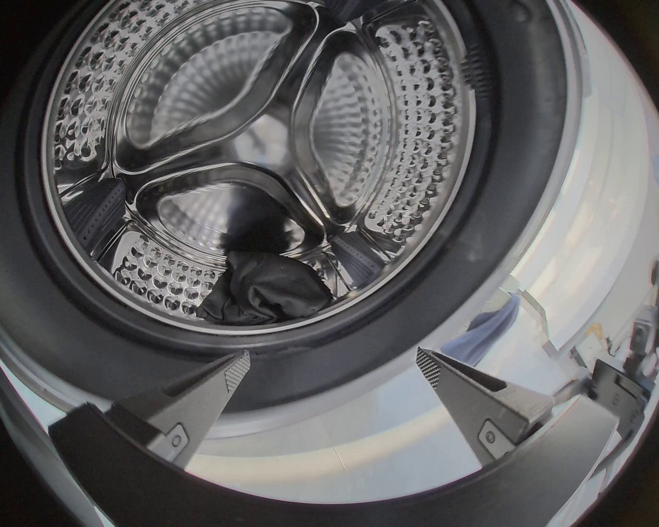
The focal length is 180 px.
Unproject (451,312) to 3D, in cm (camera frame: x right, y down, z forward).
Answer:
(10.7, 4.3, 13.4)

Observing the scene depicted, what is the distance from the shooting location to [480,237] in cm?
12.0

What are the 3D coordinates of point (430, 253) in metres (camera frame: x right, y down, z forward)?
(0.102, -0.010, 0.163)

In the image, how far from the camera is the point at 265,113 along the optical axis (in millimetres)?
192

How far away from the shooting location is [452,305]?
135 millimetres

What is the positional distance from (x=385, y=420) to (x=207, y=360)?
483 millimetres

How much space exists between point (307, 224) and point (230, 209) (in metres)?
0.154

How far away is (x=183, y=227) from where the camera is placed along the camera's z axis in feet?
0.819

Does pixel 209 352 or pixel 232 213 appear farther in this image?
pixel 232 213

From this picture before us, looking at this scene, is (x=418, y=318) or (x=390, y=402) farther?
(x=390, y=402)

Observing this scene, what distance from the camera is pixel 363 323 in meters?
0.175

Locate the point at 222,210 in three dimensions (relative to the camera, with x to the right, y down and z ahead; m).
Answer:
(-0.182, -0.091, 0.270)

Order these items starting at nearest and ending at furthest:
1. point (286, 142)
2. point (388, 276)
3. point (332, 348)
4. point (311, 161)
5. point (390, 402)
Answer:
point (332, 348), point (388, 276), point (286, 142), point (311, 161), point (390, 402)

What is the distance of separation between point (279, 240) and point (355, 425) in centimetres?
47.7

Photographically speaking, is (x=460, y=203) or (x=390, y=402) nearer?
(x=460, y=203)

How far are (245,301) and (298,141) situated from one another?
24.1 centimetres

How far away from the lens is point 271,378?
12.9cm

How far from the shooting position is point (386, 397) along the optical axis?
414 millimetres

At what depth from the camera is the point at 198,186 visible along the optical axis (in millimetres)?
226

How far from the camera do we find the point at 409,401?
41.5 centimetres

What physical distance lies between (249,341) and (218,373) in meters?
0.082

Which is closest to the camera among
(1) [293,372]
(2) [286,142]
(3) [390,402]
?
(1) [293,372]

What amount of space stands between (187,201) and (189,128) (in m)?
0.116
